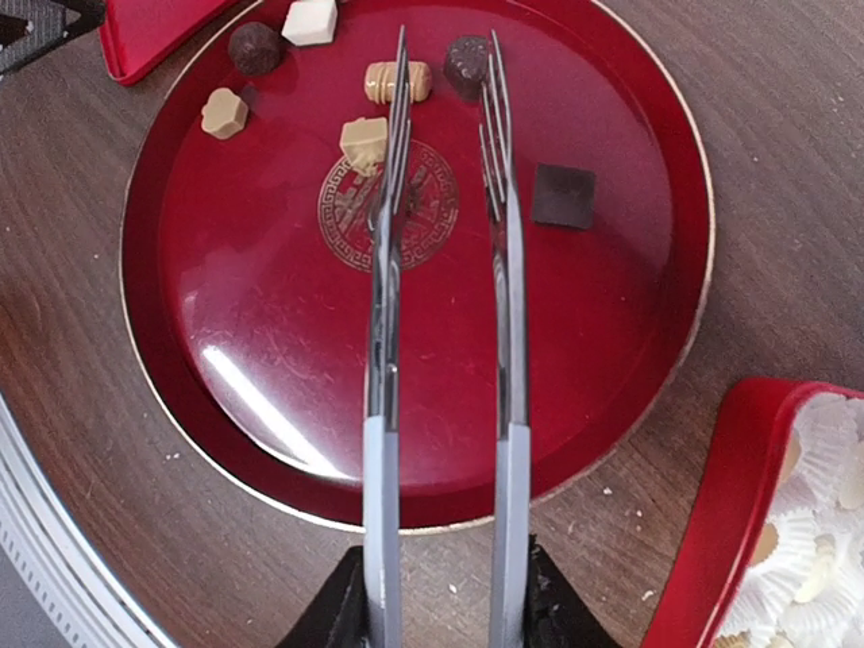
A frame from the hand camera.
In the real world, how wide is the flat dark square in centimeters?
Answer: Approx. 2.6cm
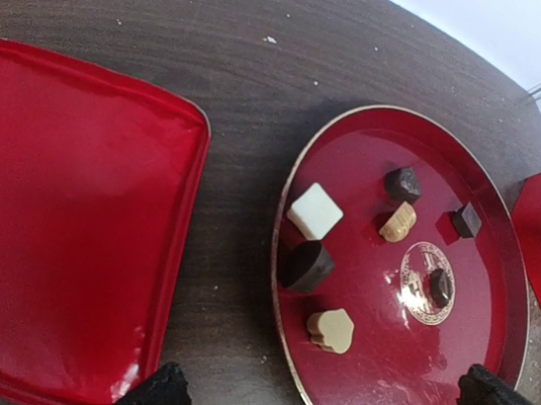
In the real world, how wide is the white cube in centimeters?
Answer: Approx. 2.8cm
